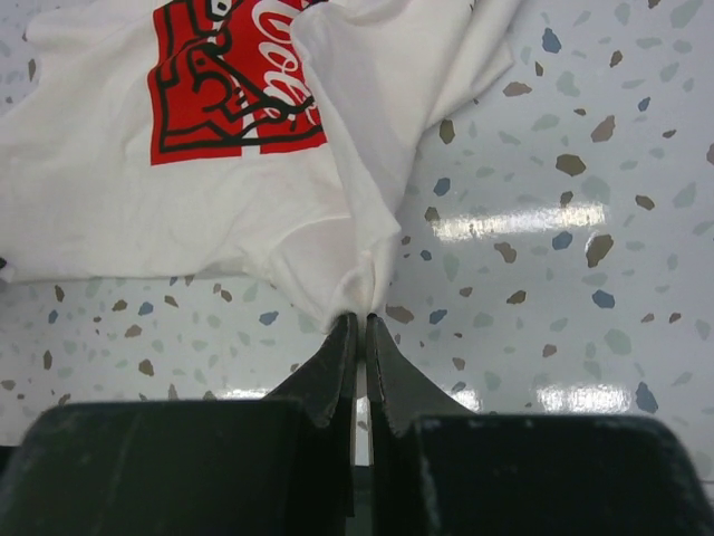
Q1. does the spot at column 684, row 334 exceed 120 mm in distance from the camera
Write 1 for yes and 0 for no.
A1. 1

Q2. Checking: how far is the spot at column 262, row 116 from my camera right now? (Unit: mm) No need to be exact.
A2. The photo places the spot at column 262, row 116 at a depth of 395 mm.

Q3. Less than 150 mm from the camera: is that where the spot at column 446, row 25 is? Write 1 for yes and 0 for no.
A3. 0

Q4. camera to the spot at column 257, row 201 distance pls
(Unit: mm) No need to be exact.
A4. The spot at column 257, row 201 appears at a camera distance of 390 mm.

Q5. Would you say the spot at column 661, row 121 lies more than 100 mm from where the camera is? Write 1 for yes and 0 for no.
A5. 1

Q6. what depth is the spot at column 150, row 168 at
(Unit: mm) No need to be exact.
A6. From the viewpoint of this photo, the spot at column 150, row 168 is 429 mm away.

Q7. What is the true 3D distance from the spot at column 684, row 334 to the spot at column 37, row 246? (Unit: mm) No need to be exact.
A7. Measured in 3D, the distance from the spot at column 684, row 334 to the spot at column 37, row 246 is 589 mm.

